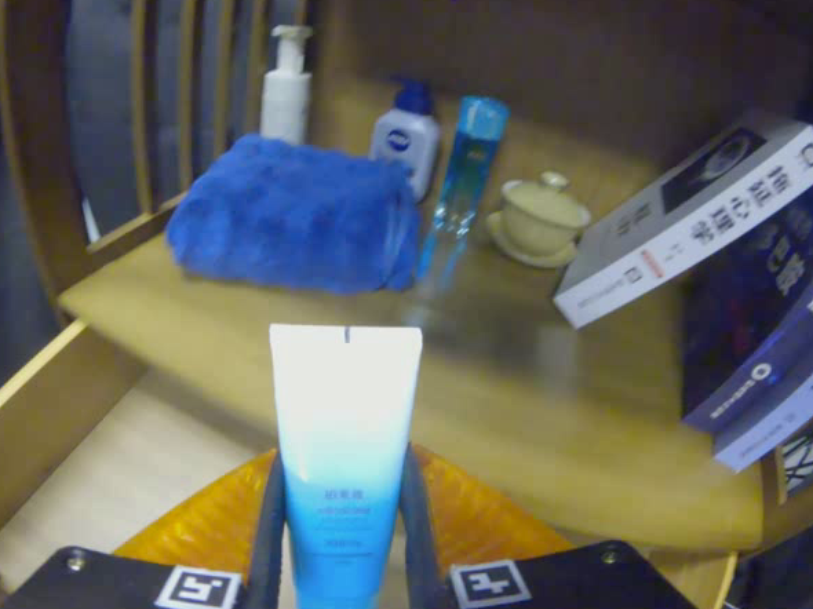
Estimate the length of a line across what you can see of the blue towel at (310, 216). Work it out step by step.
Physical span: about 15.5 cm
Opposite edges: (181, 200), (418, 230)
Span in pixels = sqrt((418 - 181)^2 + (230 - 200)^2) = 239 px
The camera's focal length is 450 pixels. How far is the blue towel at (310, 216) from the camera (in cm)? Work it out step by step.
Distance = focal length * physical span / span in pixels = 450 * 15.5 / 239 = 29.2 cm
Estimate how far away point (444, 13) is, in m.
0.340
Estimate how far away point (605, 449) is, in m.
0.218
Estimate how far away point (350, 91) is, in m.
0.432
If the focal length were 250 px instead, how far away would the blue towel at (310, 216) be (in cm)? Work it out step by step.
Distance = focal length * physical span / span in pixels = 250 * 15.5 / 239 = 16.2 cm
